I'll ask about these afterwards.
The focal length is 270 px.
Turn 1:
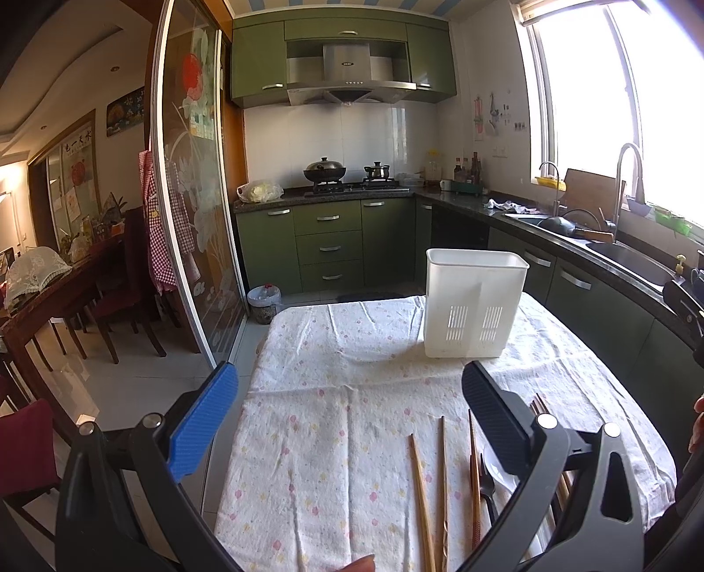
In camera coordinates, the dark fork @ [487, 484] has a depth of 20 cm.
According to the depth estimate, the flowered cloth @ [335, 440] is 28 cm from the camera.
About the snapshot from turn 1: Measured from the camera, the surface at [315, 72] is 176 cm away.
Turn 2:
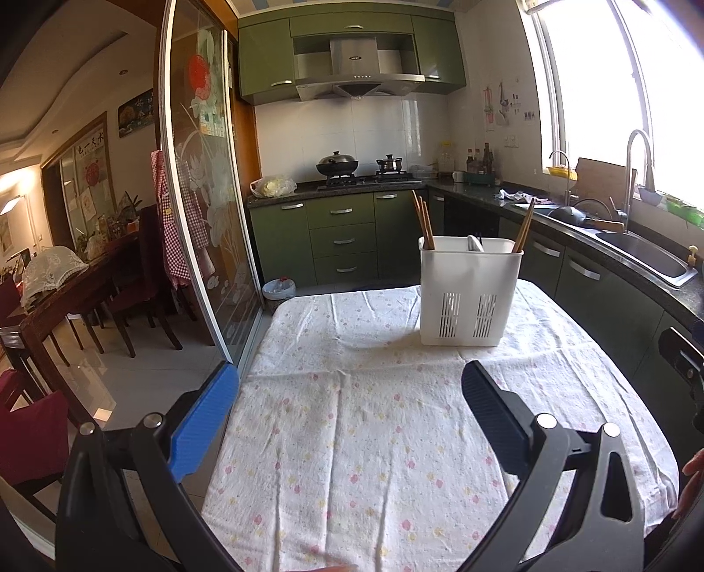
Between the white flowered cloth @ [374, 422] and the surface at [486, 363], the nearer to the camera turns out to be the white flowered cloth @ [374, 422].
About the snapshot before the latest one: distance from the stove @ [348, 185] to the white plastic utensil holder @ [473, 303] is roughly 193 cm
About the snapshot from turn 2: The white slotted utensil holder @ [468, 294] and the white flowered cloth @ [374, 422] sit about 21 cm from each other.
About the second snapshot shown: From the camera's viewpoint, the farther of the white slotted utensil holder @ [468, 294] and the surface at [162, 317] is the surface at [162, 317].
